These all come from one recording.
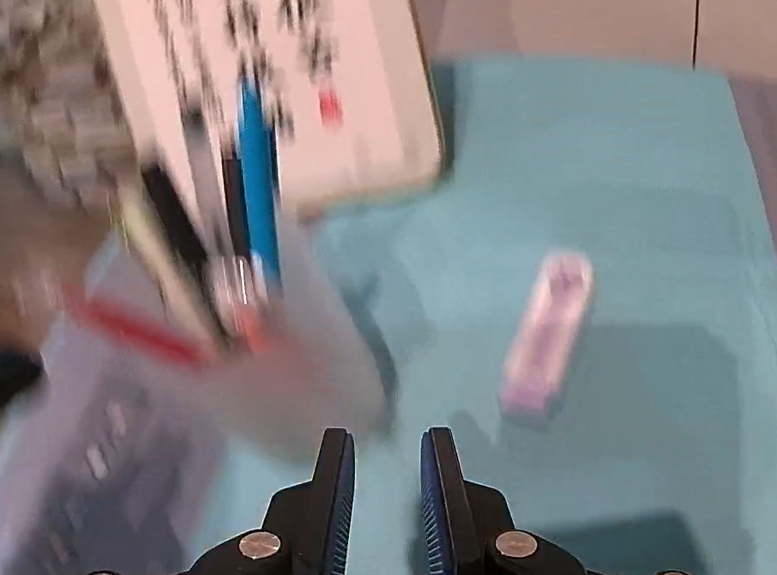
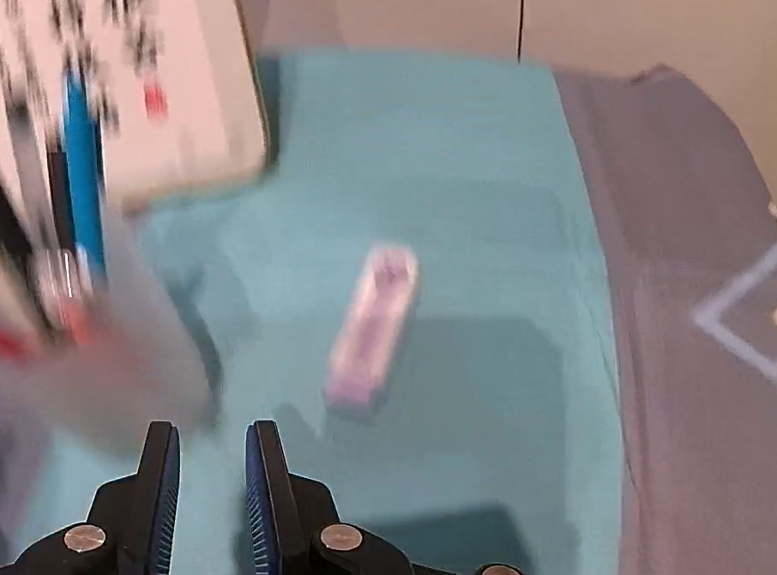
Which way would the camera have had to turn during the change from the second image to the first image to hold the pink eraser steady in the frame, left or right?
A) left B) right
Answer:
B
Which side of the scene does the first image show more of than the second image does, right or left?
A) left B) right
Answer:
A
